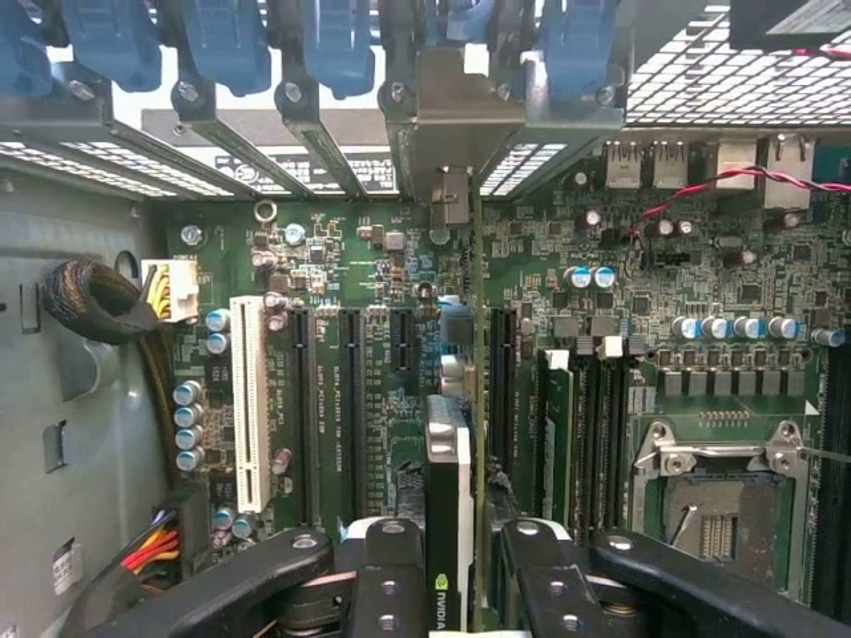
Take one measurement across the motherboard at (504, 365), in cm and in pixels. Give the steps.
True size ≈ 27.2 cm
Endpoints: (176, 342), (824, 389)
Apparent size = sqrt((824 - 176)^2 + (389 - 342)^2) = 650 px
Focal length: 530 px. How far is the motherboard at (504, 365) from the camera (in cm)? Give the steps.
Distance from the camera = focal length * true size / apparent size = 530 * 27.2 / 650 = 22.2 cm
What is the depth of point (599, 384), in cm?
21.5
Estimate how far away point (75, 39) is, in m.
0.09
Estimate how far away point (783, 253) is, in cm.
21.5
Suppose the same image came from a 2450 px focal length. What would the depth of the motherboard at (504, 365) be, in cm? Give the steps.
Distance from the camera = focal length * true size / apparent size = 2450 * 27.2 / 650 = 102.5 cm
